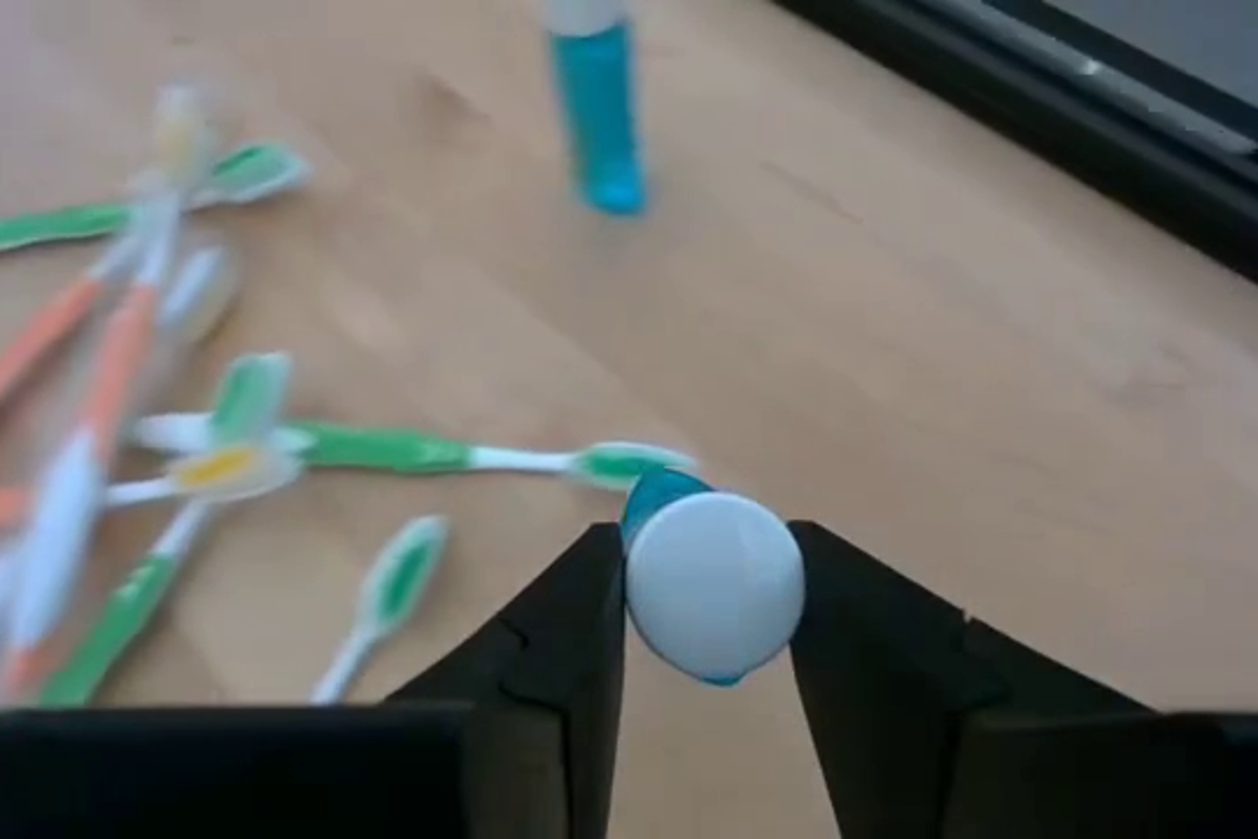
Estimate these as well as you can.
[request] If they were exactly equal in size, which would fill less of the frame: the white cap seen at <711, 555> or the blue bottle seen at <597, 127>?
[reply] The blue bottle
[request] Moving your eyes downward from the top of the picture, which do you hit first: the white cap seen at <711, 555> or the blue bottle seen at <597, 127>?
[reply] The blue bottle
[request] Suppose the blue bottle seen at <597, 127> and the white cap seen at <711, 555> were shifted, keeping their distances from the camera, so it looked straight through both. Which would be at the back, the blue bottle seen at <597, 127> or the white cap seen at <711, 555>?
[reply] The blue bottle
